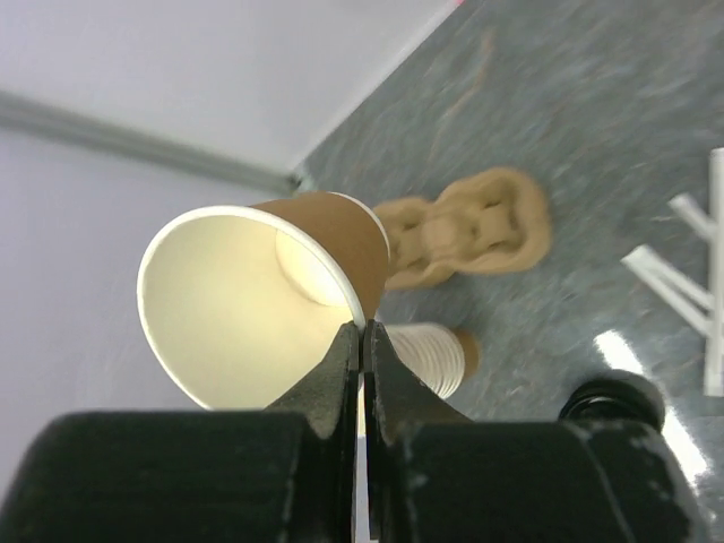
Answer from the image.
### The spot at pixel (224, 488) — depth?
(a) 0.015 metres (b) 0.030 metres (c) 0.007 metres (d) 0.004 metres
b

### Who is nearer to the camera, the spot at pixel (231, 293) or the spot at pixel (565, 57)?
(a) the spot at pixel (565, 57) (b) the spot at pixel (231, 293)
b

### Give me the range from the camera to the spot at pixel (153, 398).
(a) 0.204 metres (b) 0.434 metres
b

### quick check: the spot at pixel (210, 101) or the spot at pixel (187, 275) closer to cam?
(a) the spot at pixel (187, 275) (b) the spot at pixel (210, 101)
a

